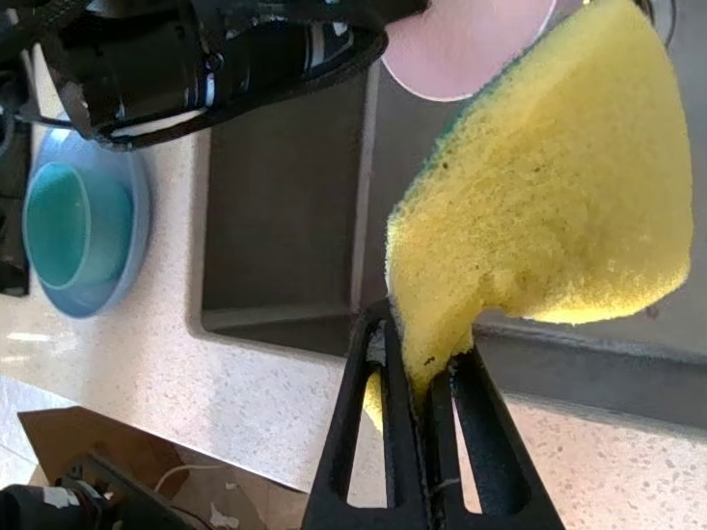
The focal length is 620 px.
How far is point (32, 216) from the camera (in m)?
0.571
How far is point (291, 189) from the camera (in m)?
0.631
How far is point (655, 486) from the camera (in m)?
0.309
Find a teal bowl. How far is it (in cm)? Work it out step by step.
Position in the image: (76, 205)
Edge pixels: (66, 289), (86, 169)
Apparent span = sqrt((86 - 66)^2 + (289 - 169)^2) = 122 px
Real span ≈ 11.0 cm
Distance = focal length * real span / apparent span = 620 * 11.0 / 122 = 55.9 cm
